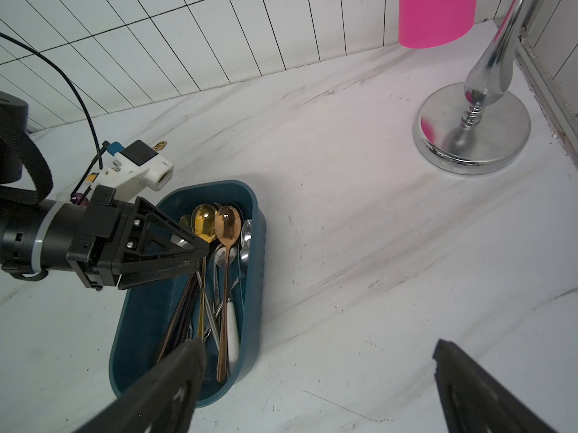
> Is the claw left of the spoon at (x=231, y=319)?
no
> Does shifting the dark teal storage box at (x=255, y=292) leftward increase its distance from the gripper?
yes
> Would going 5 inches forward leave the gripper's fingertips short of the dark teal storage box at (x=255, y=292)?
yes
